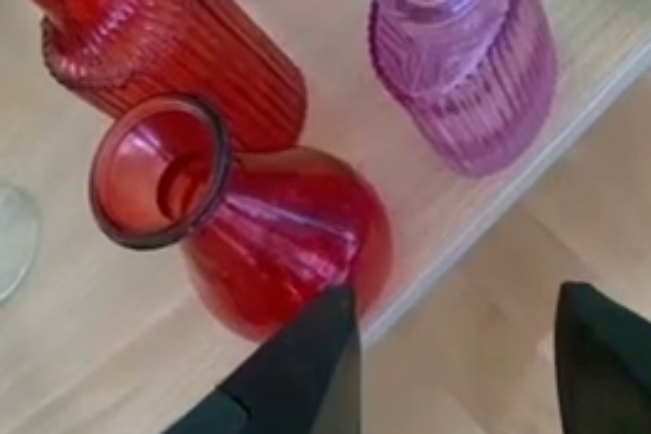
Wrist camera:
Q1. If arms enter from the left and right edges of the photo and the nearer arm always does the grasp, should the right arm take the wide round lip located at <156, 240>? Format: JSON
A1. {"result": "no"}

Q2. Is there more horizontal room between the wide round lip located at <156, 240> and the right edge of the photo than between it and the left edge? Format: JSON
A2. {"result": "yes"}

